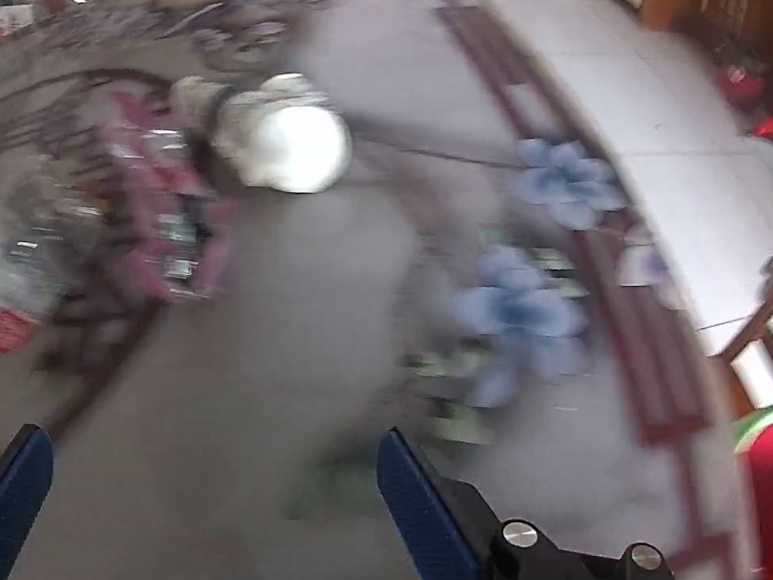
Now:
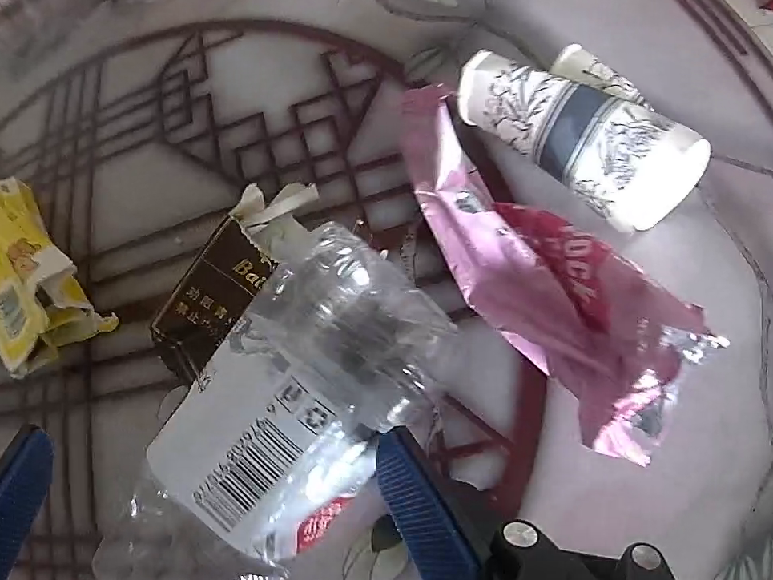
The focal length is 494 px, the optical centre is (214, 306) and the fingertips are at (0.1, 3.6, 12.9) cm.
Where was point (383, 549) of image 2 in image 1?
[38, 370]
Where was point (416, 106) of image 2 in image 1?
[134, 107]
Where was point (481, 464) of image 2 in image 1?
[114, 327]
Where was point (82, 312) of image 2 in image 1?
out of view
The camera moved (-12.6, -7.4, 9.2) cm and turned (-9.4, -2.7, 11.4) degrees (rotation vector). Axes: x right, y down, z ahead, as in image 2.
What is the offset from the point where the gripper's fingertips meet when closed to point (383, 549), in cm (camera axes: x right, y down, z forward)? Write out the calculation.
Match in image 1: (38, 370)
Lens distortion: too large to triangulate
Estimated depth ≈ 14.5 cm
Right of the camera ≈ 5.7 cm
Down from the camera ≈ 8.2 cm
From the fingertips = (right, down, depth) - fingertips = (5.7, 8.2, 14.5) - (0.1, 3.6, 12.9) = (5.6, 4.6, 1.6) cm
Between the fingers? no
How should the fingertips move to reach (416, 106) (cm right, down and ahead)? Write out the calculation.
Match in image 1: (134, 107)
Lens distortion: too large to triangulate
Estimated depth ≈ 14.1 cm
Right of the camera ≈ 6.5 cm
Down from the camera ≈ -6.5 cm
From the fingertips = (right, down, depth) - fingertips = (6.5, -6.5, 14.1) - (0.1, 3.6, 12.9) = (6.4, -10.1, 1.2) cm
Between the fingers? no
